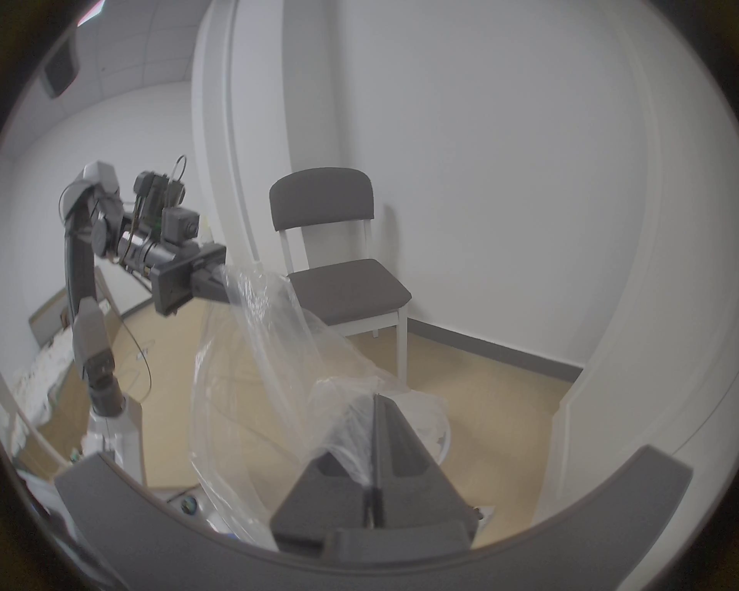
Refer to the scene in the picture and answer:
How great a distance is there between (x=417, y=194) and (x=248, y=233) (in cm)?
107.3

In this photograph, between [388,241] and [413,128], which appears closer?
[413,128]

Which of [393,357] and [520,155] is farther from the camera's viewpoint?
[393,357]

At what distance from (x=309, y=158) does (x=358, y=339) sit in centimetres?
89.1

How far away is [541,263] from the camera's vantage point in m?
0.541

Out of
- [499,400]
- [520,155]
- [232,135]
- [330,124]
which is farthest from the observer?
[232,135]

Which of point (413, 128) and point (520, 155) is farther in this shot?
point (413, 128)

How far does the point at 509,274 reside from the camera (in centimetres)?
62.8

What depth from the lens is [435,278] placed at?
0.830m

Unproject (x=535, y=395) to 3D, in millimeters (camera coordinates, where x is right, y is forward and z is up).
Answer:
(665, 596, -392)

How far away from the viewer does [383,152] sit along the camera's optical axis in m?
0.707

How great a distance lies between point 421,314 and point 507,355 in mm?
444

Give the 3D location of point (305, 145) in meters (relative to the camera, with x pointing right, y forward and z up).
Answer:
(-0.259, 0.671, 0.617)

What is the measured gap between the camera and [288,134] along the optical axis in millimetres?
598

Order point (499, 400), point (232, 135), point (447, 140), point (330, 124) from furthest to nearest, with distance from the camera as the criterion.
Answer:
point (232, 135) → point (330, 124) → point (499, 400) → point (447, 140)

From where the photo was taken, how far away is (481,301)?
74.0cm

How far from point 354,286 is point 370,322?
0.126 meters

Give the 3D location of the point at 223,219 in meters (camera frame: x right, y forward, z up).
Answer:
(-0.973, 1.093, 0.515)

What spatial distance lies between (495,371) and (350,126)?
1260 millimetres

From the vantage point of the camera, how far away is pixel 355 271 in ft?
2.278

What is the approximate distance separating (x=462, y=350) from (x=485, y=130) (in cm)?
90.1

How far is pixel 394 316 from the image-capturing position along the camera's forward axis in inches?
21.21

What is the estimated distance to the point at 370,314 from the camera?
0.496 metres
